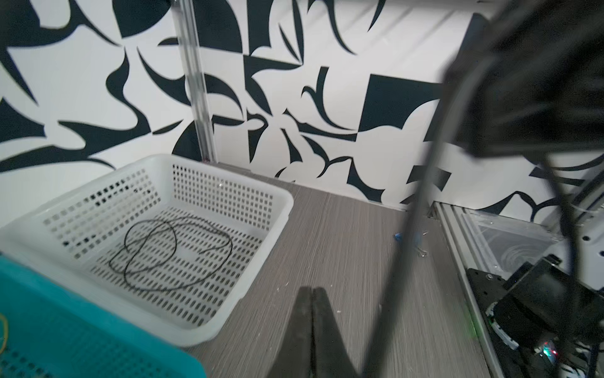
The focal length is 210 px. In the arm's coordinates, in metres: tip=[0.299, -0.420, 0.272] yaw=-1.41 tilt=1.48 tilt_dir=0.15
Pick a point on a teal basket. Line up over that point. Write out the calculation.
Teal basket: pixel (68, 340)
Spot straight below the gripper: below the picture
Gap right in the picture ≈ -0.265 m
Gap up in the picture ≈ 0.062 m
Picture right, in the arm's axes = (cos(yaw), sin(yaw)) = (cos(-1.41), sin(-1.41)) = (0.160, -0.987)
Picture up, in the arm's axes = (-sin(yaw), cos(yaw)) = (0.987, 0.160)
Move = gap right * picture right + gap up * picture up = -0.265 * (0.160, -0.987) + 0.062 * (0.987, 0.160) = (0.019, 0.271) m
New position = tip + move = (0.299, -0.420) + (0.019, 0.271) = (0.318, -0.149) m
Distance to move = sqrt(0.019^2 + 0.271^2) = 0.272 m
Lined up before moving (within 0.02 m)? 0.272 >= 0.02, so no
